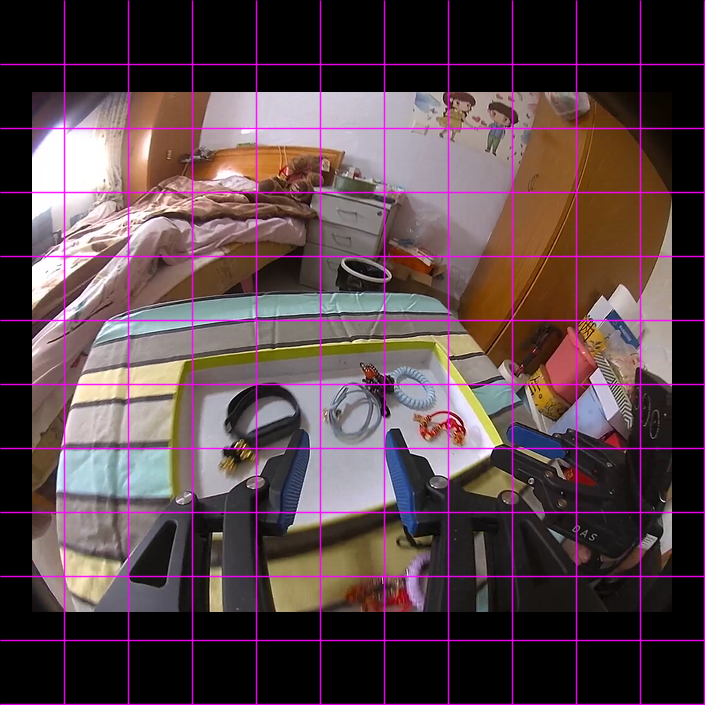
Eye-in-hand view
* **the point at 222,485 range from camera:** 15.4 centimeters
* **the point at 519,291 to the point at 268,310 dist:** 89.0 centimeters
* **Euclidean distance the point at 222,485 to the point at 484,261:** 159.7 centimeters
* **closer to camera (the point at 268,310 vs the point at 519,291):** the point at 268,310
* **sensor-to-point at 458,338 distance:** 36.7 centimeters
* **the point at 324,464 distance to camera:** 18.9 centimeters
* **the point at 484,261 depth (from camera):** 122.2 centimeters
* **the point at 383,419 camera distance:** 23.2 centimeters
